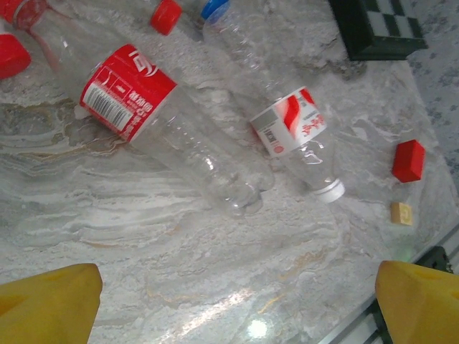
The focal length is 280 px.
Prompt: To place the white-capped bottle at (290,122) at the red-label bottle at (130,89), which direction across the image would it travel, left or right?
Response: left

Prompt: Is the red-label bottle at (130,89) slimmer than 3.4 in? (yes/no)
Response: Yes.

